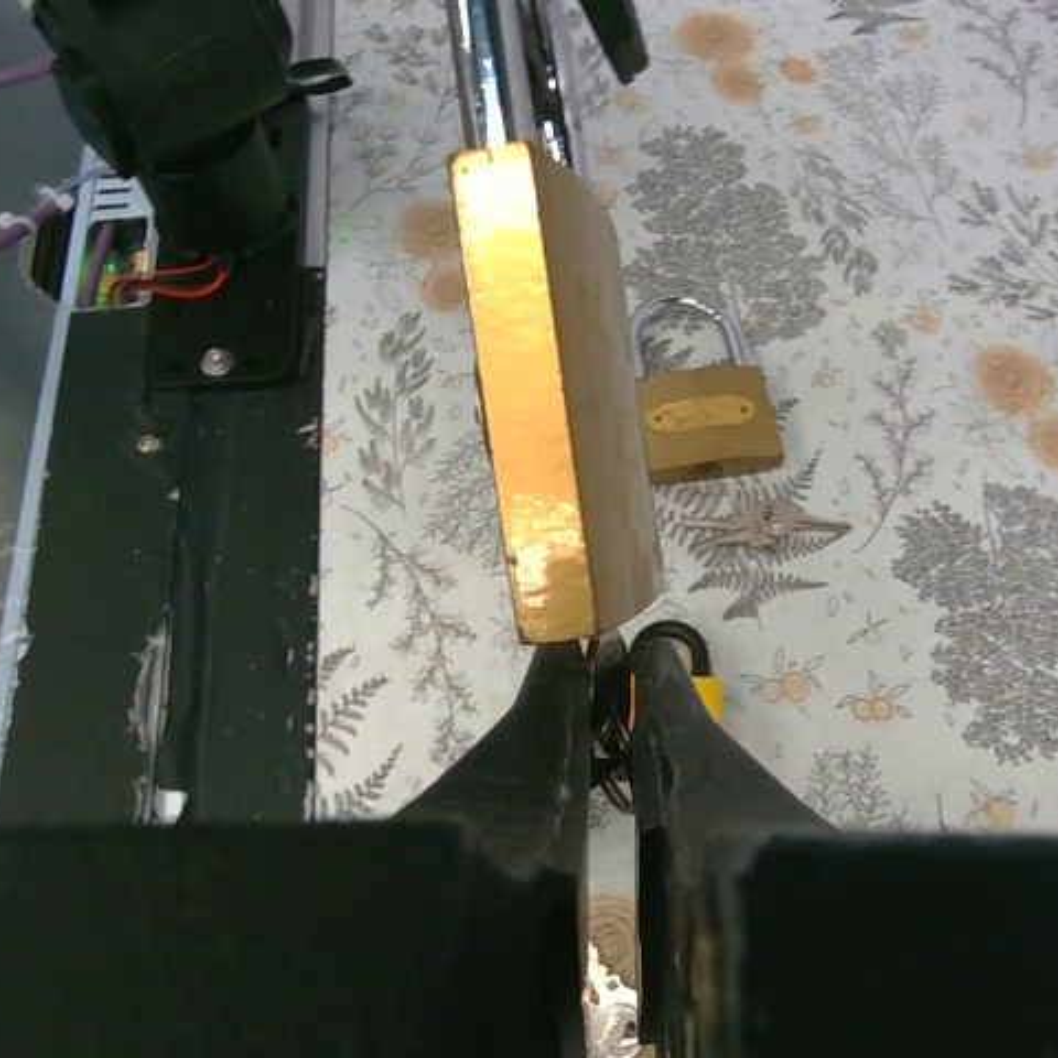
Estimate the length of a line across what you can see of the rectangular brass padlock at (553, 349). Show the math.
True size ≈ 5.0 cm
Opposite edges: (525, 145), (592, 634)
Size in the image = √((592 − 525)² + (634 − 145)²) = 494 px
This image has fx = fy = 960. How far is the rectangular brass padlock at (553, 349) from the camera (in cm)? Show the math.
Distance from the camera = focal length × true size / size in the image = 960 × 5.0 / 494 = 9.7 cm
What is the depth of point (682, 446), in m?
0.426
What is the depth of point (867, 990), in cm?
3.1
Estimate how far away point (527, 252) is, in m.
0.095
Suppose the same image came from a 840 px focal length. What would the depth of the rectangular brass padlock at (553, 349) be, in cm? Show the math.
Distance from the camera = focal length × true size / size in the image = 840 × 5.0 / 494 = 8.5 cm
